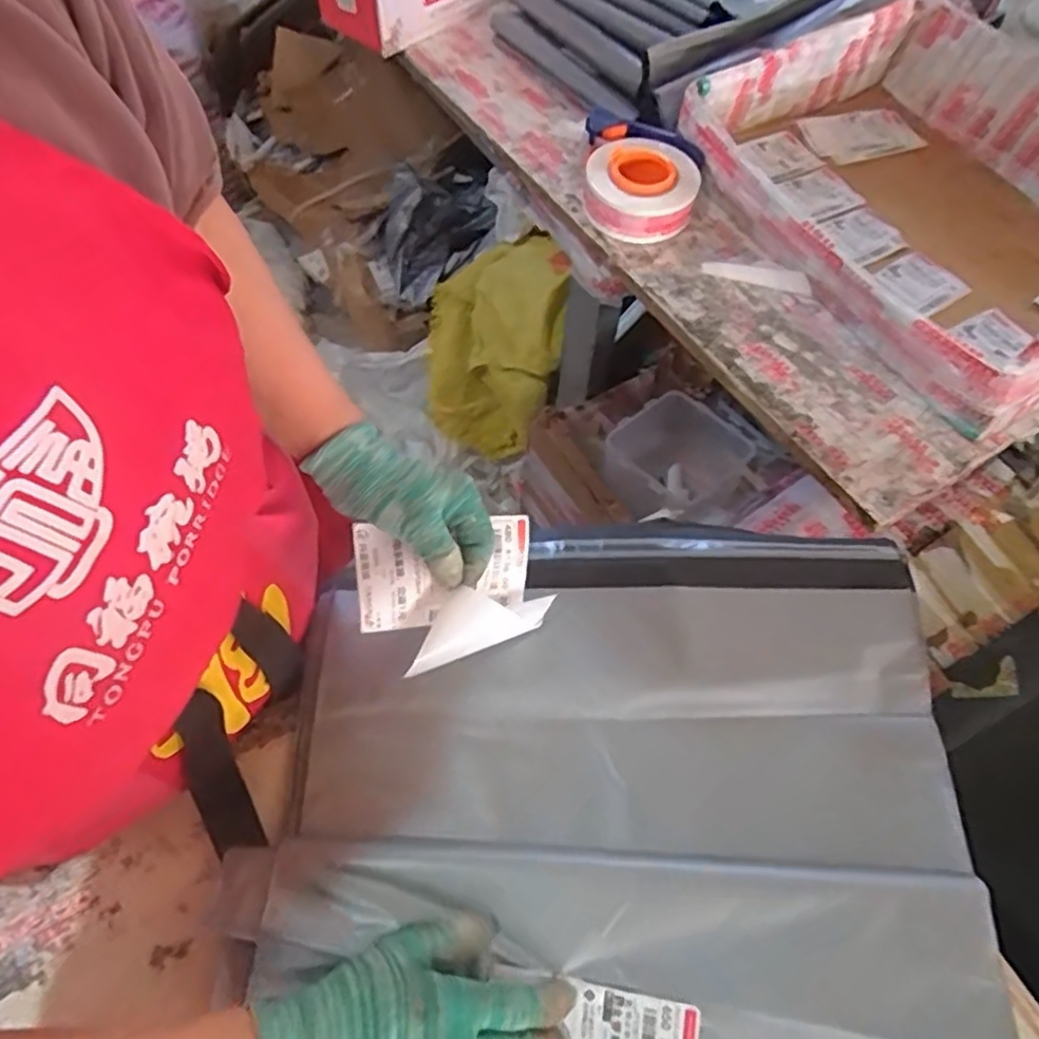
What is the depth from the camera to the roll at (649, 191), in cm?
83.8
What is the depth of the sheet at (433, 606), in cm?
50.7
